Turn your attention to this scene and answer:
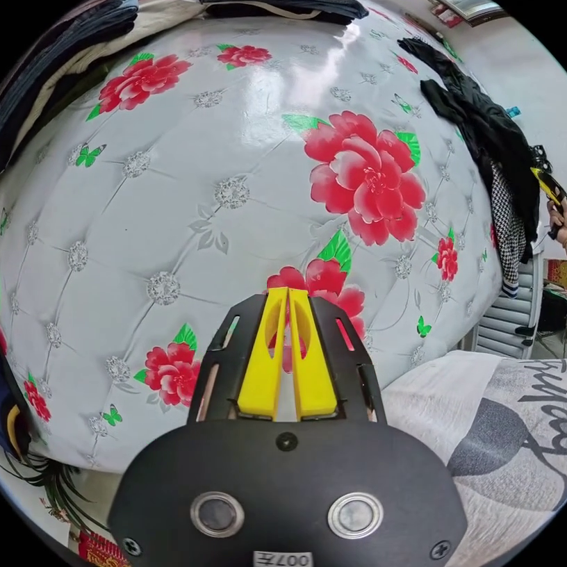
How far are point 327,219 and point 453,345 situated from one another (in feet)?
1.370

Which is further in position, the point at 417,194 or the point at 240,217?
the point at 417,194

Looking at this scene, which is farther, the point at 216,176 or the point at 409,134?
the point at 409,134

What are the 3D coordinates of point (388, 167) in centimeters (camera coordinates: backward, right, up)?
(-25.9, 16.9, 19.0)

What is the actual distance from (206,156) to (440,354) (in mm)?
540

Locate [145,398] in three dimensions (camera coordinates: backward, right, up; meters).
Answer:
(-0.199, -0.189, -0.153)

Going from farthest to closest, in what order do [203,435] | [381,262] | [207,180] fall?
[381,262] > [207,180] > [203,435]

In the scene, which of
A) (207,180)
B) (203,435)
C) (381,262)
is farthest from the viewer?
(381,262)

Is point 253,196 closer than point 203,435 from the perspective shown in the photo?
No

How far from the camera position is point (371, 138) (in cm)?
25.0

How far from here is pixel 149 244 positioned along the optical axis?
196mm

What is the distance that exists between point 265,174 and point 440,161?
0.402 m

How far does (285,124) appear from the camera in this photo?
0.219 m

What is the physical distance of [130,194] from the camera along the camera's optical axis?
185 millimetres

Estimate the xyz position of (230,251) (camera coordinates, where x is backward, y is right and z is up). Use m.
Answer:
(-0.217, -0.060, 0.036)

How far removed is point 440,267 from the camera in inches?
11.78

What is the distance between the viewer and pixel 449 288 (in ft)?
1.029

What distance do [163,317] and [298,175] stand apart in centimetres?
23.9

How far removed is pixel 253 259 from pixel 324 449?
0.657ft

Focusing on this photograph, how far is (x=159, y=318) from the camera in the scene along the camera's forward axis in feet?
0.669

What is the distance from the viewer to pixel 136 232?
191mm

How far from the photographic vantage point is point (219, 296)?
0.218m

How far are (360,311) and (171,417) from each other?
30.5 cm
